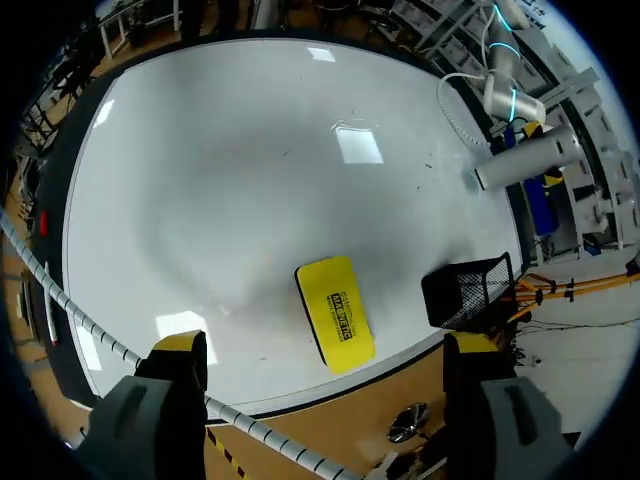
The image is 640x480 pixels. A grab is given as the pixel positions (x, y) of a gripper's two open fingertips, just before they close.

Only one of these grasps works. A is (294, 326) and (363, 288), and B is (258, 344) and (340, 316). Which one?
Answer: A

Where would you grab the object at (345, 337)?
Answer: [[298, 327], [364, 303]]

